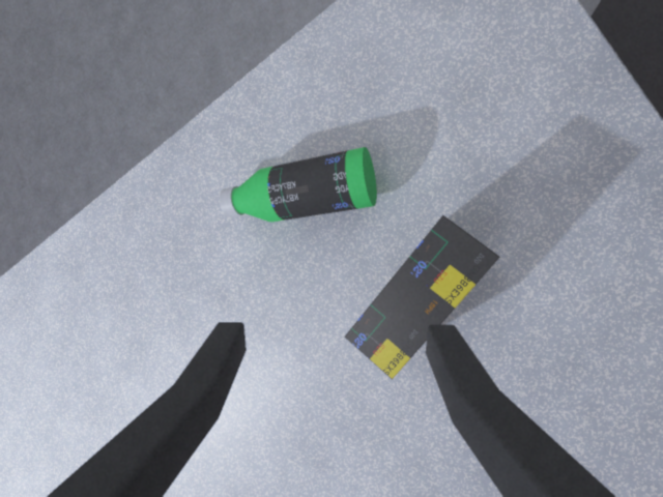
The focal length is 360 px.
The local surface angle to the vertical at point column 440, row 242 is 90 deg.
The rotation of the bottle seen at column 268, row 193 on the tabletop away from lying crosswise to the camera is 7 deg.
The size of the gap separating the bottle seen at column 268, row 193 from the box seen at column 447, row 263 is 0.06 m.
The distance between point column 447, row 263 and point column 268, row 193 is 0.17 m.
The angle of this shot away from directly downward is 18 deg.
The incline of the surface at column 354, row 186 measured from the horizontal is 24 deg.
